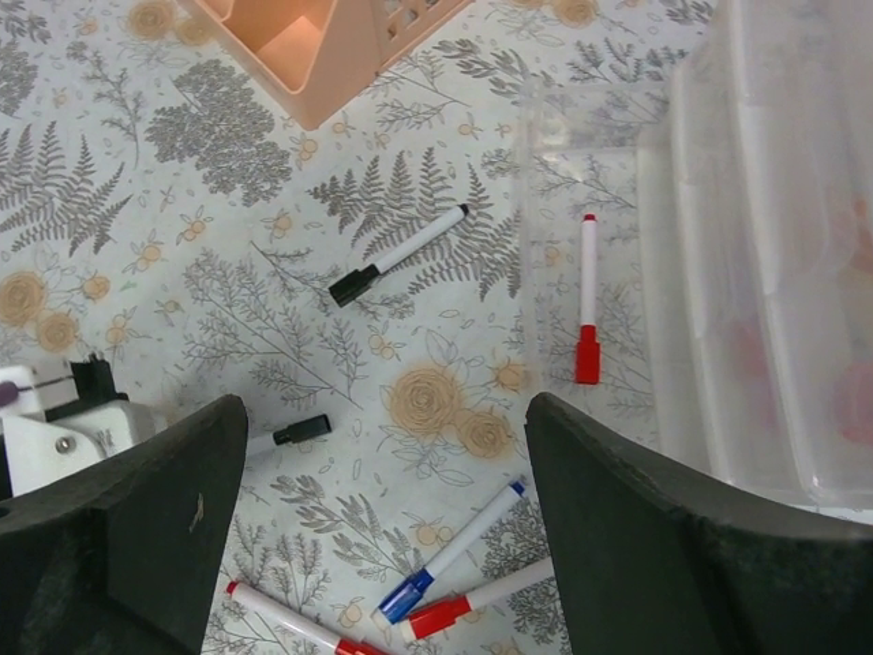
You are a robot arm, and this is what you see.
<question>If I tell you to grab whichever is farther right in the image, which do you take, the red marker at pixel (585, 347) or the white marker at pixel (360, 279)?</question>
<answer>The red marker.</answer>
<question>If this photo were rotated 90 degrees clockwise, would the red marker at pixel (585, 347) be above or below the white marker at pixel (360, 279)?</question>
<answer>Below.</answer>
